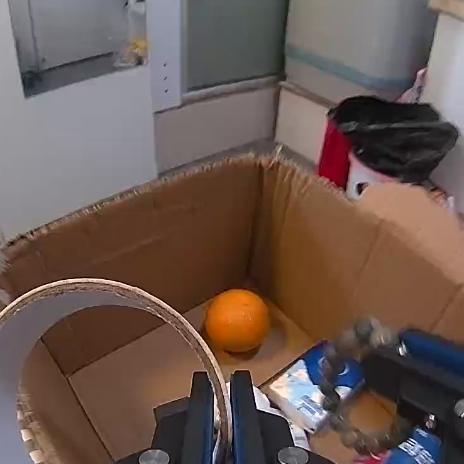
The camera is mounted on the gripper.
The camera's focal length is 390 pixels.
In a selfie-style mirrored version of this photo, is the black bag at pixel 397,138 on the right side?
no
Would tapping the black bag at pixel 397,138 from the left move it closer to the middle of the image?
no
